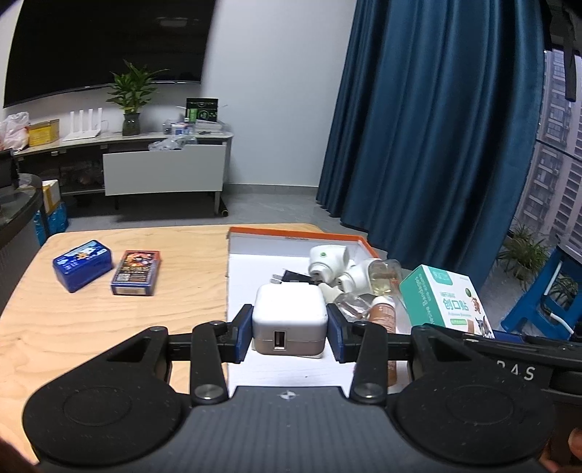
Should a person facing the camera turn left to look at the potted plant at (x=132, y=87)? no
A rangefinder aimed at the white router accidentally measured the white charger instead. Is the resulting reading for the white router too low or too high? too low
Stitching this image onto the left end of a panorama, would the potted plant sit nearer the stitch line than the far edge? no
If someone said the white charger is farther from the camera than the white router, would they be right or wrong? wrong
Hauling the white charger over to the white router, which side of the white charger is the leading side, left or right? left
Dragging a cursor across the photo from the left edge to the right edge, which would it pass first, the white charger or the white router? the white router
